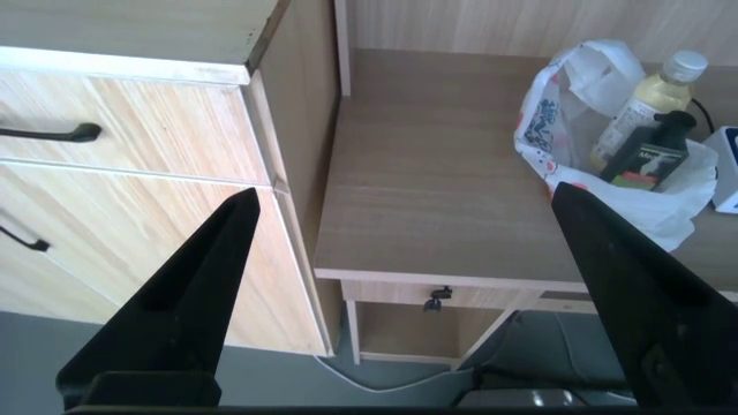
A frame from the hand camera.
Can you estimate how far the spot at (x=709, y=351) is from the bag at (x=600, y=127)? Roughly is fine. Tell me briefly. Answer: The spot at (x=709, y=351) lies at a distance from the bag at (x=600, y=127) of about 641 millimetres.
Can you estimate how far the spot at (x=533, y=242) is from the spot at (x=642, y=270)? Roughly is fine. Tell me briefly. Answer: The spot at (x=533, y=242) lies at a distance from the spot at (x=642, y=270) of about 450 millimetres.
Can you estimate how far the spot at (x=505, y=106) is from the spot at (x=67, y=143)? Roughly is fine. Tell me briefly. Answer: The spot at (x=505, y=106) lies at a distance from the spot at (x=67, y=143) of about 622 millimetres.
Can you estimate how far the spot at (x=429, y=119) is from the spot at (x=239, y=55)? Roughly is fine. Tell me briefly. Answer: The spot at (x=429, y=119) lies at a distance from the spot at (x=239, y=55) of about 404 millimetres.
